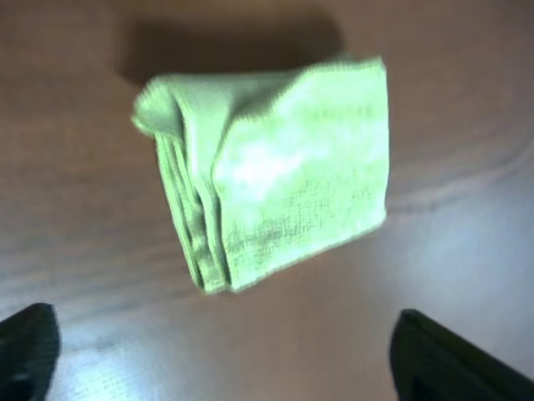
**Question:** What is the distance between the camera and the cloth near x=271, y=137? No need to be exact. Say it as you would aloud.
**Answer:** Twenty-one centimetres.

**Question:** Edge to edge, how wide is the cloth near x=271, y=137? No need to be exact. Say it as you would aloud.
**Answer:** Fourteen centimetres.

